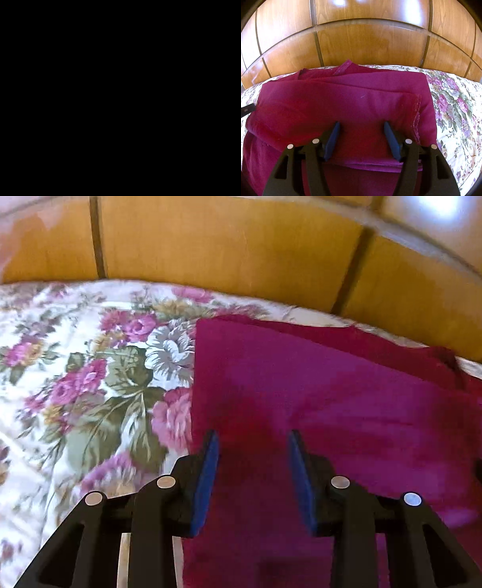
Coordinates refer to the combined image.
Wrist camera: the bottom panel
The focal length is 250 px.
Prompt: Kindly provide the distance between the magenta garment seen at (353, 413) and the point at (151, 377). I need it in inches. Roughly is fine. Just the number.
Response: 6

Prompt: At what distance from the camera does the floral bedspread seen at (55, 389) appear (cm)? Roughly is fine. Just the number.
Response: 17

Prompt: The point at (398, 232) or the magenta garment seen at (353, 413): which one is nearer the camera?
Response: magenta garment seen at (353, 413)

